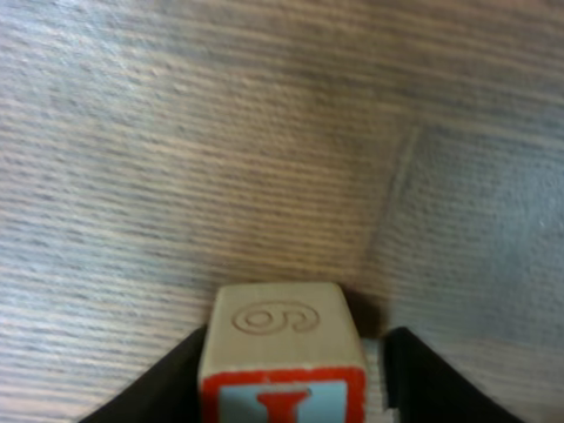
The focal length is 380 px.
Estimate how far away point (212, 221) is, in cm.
8.9
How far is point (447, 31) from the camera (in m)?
0.08
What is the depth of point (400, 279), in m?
0.10
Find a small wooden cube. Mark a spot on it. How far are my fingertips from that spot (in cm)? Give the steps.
Where the fingertips would meet: at (301, 347), depth ≈ 9.5 cm
Small wooden cube: at (282, 364), depth ≈ 6.8 cm
Ahead = object depth - fingertip depth = 6.8 - 9.5 = -2.7 cm
Right of the fingertips ≈ -0.3 cm
Down from the fingertips ≈ -0.6 cm
Total distance = √(ahead² + right² + down²) = √((-2.7)² + (-0.3)² + (-0.6)²) = 2.8 cm
